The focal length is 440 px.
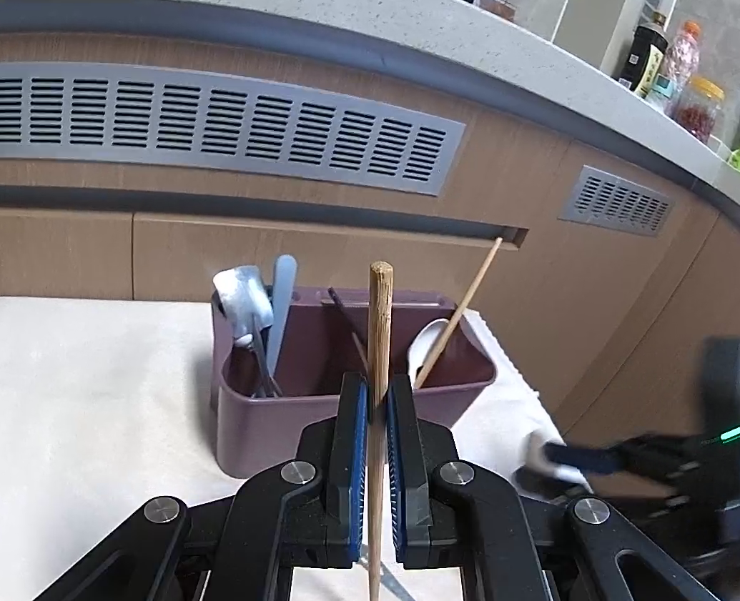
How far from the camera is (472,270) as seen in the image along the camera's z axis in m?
0.53

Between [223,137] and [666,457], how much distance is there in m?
0.39

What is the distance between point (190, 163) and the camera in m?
0.32

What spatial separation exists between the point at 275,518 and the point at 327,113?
13.10 inches

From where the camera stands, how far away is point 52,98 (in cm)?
24.2

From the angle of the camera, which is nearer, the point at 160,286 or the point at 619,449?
the point at 619,449

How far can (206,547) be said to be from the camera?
0.208ft

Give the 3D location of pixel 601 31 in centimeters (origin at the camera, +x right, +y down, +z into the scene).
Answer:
(55.2, -62.6, 79.1)

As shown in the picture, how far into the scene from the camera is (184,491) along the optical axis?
0.26 meters

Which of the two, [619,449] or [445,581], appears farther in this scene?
[445,581]

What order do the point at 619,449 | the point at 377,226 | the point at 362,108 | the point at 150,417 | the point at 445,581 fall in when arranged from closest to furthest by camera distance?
the point at 619,449, the point at 445,581, the point at 150,417, the point at 362,108, the point at 377,226

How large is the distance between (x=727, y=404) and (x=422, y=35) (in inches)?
12.54

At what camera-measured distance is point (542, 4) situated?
856 millimetres

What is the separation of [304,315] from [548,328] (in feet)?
1.70

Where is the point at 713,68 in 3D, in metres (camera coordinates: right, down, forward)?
(0.817, -0.528, 0.690)

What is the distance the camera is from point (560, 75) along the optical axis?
35.7 cm

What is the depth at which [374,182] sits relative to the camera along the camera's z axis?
0.40m

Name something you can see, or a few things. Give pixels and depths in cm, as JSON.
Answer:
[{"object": "thin bamboo stick", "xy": [463, 304], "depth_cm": 33.8}, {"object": "wooden chopstick", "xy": [380, 357], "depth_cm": 11.7}, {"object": "silver spoon", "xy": [242, 296], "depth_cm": 26.8}, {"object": "purple caddy", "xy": [271, 429], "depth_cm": 24.8}, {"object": "white spoon", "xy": [428, 340], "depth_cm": 33.8}, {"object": "white cloth", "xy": [35, 429], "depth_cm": 24.4}]
